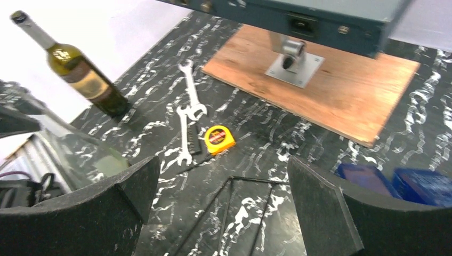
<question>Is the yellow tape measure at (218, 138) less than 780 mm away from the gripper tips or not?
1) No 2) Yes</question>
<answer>2)</answer>
